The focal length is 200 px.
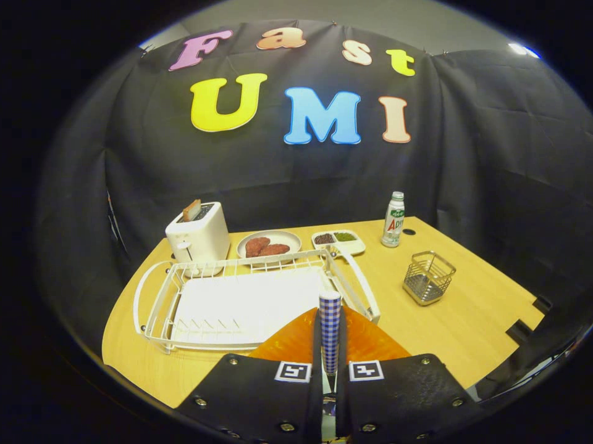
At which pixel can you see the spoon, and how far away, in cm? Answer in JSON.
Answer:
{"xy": [330, 330], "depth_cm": 9.6}

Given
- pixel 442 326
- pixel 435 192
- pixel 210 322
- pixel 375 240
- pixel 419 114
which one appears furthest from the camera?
pixel 435 192

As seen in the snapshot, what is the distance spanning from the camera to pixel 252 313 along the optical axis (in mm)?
368

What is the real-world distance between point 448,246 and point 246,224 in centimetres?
81.5

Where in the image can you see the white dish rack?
(358, 290)

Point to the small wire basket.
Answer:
(428, 277)

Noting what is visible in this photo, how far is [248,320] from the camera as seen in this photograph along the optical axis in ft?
1.15

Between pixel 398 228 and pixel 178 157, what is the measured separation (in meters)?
0.88

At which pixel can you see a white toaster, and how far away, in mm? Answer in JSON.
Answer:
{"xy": [199, 237], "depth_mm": 439}

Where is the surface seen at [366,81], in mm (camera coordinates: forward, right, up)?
(689, 284, 780)

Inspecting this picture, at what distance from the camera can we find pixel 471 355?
16.4 centimetres

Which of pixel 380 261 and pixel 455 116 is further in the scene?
pixel 455 116

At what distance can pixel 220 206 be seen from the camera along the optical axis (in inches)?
23.15

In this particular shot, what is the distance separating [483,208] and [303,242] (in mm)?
901

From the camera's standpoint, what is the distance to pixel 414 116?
789 millimetres

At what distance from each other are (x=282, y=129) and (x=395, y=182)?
0.61 metres

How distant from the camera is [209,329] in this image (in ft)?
1.05

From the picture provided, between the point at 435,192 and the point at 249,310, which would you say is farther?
the point at 435,192

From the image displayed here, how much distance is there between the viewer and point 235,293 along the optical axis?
42.6 cm

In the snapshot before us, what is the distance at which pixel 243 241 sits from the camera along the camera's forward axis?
62.9cm

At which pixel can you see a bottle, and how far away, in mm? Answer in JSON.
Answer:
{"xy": [393, 220], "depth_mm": 570}

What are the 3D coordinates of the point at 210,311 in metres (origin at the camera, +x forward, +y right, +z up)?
(0.370, -0.194, -0.214)

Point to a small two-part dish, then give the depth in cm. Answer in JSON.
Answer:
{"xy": [339, 240], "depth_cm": 65.3}
